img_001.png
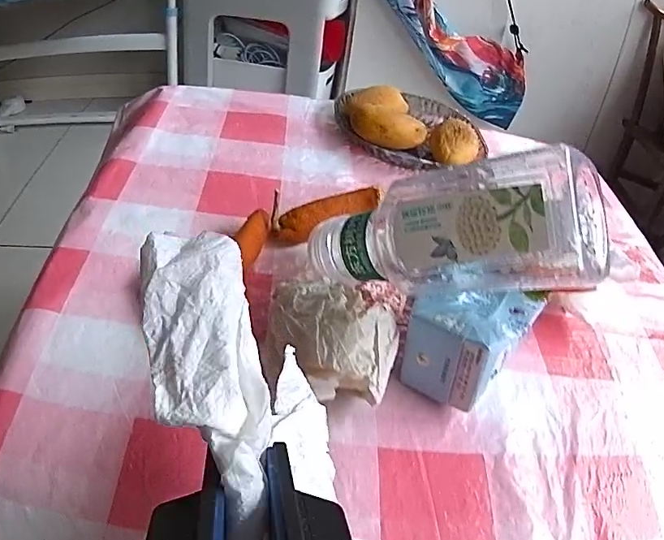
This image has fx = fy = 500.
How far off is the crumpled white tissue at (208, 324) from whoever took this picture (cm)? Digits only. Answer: 11.9
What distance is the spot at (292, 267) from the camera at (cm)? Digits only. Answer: 34.1
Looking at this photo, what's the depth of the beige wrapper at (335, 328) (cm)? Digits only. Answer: 24.7
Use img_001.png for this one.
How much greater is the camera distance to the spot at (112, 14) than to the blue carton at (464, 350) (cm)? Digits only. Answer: 115.3
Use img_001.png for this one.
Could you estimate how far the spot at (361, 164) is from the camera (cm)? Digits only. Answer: 47.2
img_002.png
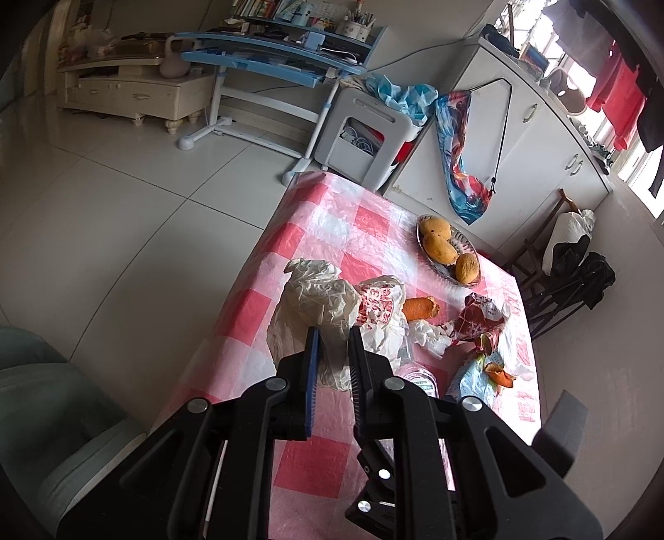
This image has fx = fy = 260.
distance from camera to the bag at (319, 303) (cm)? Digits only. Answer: 11.9
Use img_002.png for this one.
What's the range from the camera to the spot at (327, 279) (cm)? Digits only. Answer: 13.2
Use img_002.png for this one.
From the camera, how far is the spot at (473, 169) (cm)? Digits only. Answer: 118.3
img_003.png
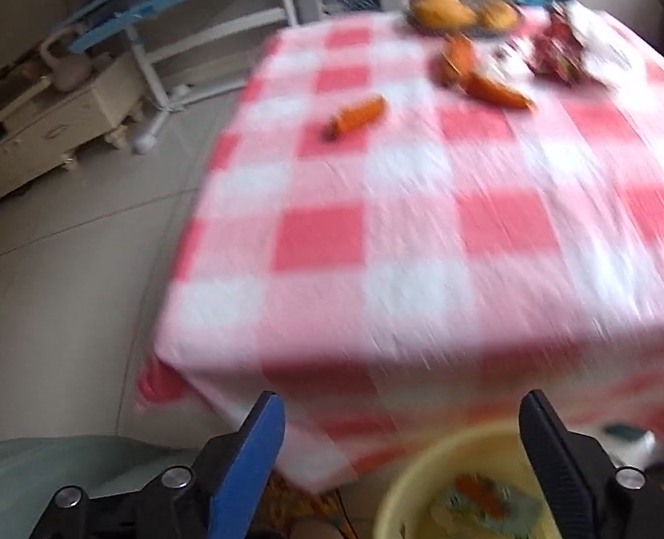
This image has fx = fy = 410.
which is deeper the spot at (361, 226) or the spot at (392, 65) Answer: spot at (392, 65)
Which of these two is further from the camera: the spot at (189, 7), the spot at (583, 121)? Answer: spot at (189, 7)
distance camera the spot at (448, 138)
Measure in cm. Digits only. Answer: 31.3
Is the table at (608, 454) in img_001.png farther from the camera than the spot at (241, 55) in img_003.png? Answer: No
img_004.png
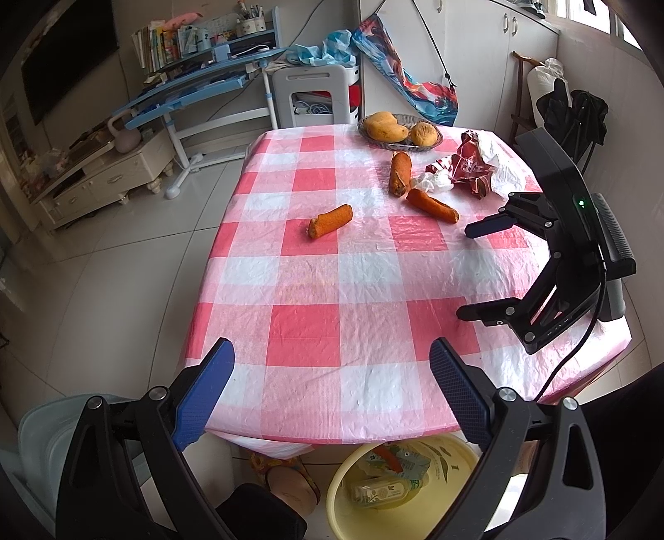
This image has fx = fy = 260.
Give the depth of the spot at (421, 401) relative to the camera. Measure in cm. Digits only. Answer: 24.0
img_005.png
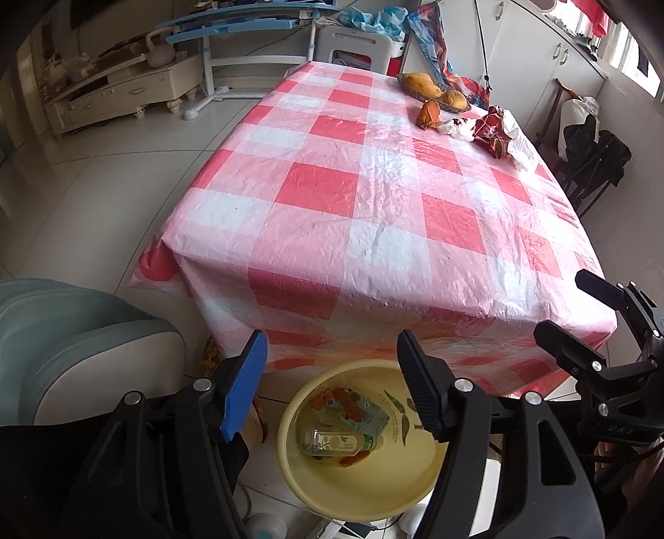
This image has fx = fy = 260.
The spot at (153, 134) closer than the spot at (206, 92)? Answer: Yes
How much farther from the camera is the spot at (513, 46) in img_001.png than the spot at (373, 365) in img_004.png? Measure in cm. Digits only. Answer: 107.7
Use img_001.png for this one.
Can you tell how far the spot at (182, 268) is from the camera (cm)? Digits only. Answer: 12.4
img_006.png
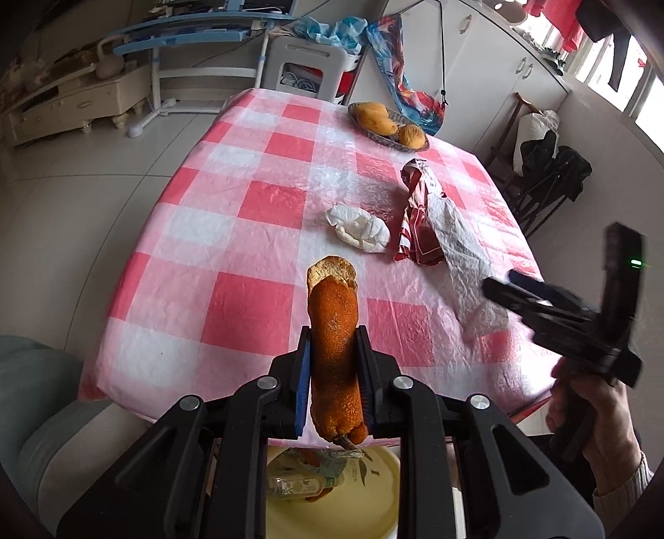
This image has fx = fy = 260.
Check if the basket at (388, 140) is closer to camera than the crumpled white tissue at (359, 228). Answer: No
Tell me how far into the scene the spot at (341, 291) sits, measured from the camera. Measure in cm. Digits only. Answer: 12.4
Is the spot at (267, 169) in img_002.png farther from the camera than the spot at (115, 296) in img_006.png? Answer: Yes
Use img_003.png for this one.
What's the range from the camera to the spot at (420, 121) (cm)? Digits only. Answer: 33.5
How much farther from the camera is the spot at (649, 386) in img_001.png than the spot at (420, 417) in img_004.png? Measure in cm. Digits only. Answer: 9.5
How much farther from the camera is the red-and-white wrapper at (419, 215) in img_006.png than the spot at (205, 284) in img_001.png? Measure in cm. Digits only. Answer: 13.5
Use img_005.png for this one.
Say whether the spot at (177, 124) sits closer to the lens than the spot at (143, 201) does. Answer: No
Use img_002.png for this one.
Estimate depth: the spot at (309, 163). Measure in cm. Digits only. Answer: 138.2
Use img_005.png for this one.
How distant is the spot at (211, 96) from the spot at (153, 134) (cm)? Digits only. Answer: 46.1
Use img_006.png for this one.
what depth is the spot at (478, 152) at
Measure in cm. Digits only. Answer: 130.9
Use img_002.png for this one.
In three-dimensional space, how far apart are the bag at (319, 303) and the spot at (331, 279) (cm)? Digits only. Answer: 1.9
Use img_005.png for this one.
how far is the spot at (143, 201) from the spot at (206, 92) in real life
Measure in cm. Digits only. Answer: 97.1
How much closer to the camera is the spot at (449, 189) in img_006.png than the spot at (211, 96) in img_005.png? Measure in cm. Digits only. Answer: 86.7
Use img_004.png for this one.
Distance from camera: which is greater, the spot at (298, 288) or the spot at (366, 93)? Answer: spot at (366, 93)
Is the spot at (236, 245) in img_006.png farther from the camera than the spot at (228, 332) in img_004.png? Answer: No
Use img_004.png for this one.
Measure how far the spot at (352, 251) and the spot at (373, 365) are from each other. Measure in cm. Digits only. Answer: 16.4
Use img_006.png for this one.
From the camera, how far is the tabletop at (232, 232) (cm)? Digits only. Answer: 20.1
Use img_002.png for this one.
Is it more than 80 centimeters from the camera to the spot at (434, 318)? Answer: No
